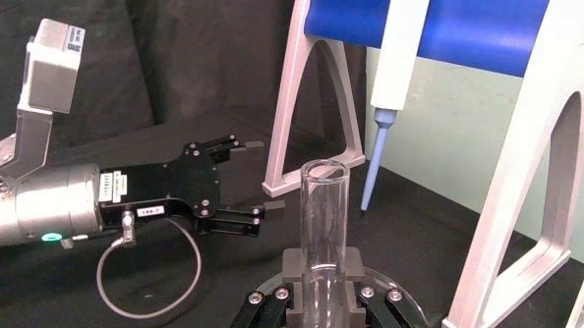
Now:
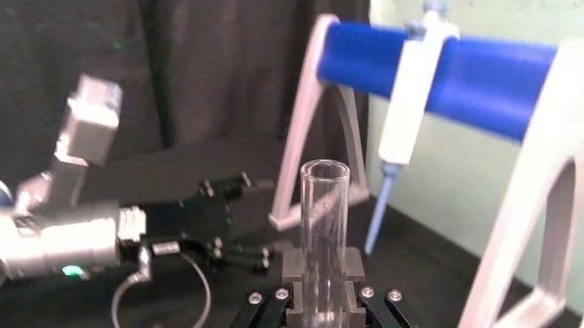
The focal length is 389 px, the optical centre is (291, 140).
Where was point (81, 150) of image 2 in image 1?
[43, 97]
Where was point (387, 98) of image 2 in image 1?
[378, 47]
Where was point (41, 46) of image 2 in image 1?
[17, 18]
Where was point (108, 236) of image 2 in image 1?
[87, 199]
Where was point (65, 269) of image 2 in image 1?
[43, 236]
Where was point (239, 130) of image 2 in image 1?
[231, 102]
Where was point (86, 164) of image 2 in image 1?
[50, 113]
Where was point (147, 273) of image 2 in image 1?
[131, 235]
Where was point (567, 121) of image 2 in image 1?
[572, 48]
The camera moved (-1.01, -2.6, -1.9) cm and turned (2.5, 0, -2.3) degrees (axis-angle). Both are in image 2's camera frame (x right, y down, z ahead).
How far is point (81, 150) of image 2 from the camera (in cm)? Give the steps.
In image 1: (43, 97)
Lens distortion: small
With the camera's turn undone = (43, 97) rotated by (-2.5, 0, 2.3) degrees = (46, 104)
Disparity in y = 104 - 150 = -46 px
Pixels from centre = 104 - 140 = -36 px
Depth = (focal length · move down - pixels from centre · move ahead) / disparity = (389 · (-2.6) - (-36) · (-1.9)) / (-46) = (-1011.4 - 68.4) / (-46) = -1079.8 / (-46) = 23.5 cm
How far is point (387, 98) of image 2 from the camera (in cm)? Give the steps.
In image 1: (378, 47)
Lens distortion: small
With the camera's turn undone = (378, 47) rotated by (-2.5, 0, 2.3) degrees = (380, 68)
Disparity in y = 68 - 98 = -30 px
Pixels from centre = 68 - 140 = -72 px
Depth = (focal length · move down - pixels from centre · move ahead) / disparity = (389 · (-2.6) - (-72) · (-1.9)) / (-30) = (-1011.4 - 136.8) / (-30) = -1148.2 / (-30) = 38.3 cm
